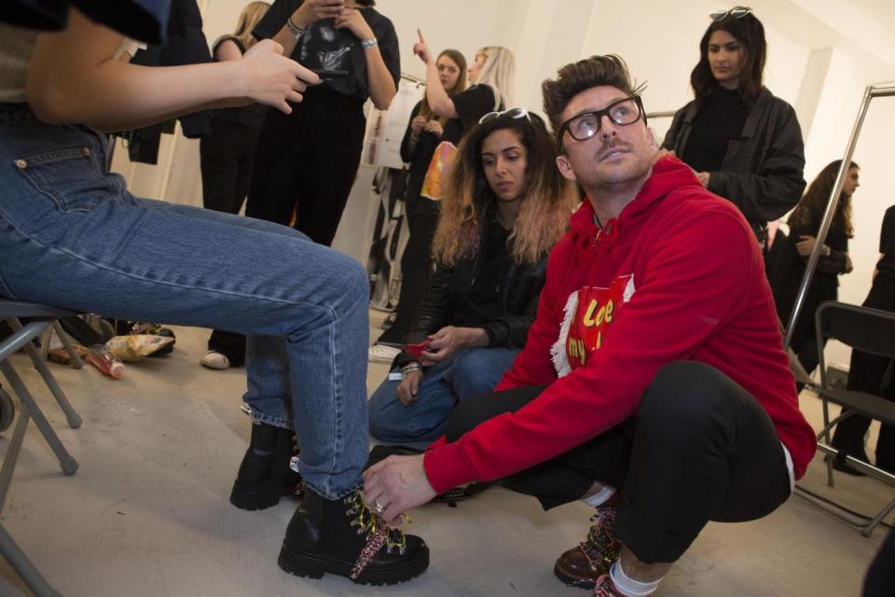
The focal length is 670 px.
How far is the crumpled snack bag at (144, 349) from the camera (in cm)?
216.2
